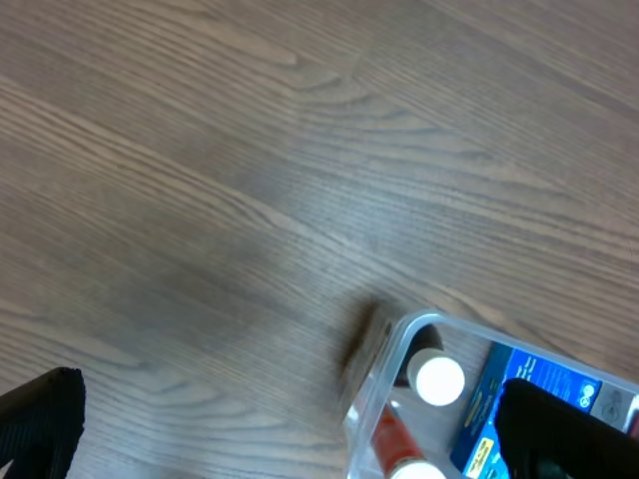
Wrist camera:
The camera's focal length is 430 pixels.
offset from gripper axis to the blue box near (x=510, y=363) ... 0.18 m to the right and 0.17 m down
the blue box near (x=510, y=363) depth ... 0.35 m
